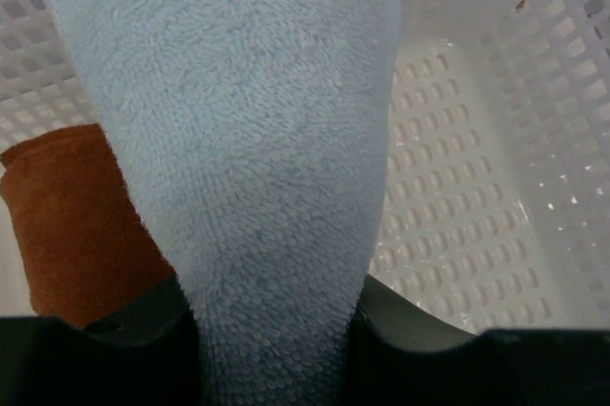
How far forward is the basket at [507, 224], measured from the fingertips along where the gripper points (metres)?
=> 0.058m
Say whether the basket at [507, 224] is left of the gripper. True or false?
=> False
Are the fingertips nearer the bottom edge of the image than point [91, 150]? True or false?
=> True
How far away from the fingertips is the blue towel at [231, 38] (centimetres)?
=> 8.5cm
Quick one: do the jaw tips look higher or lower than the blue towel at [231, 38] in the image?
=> Lower
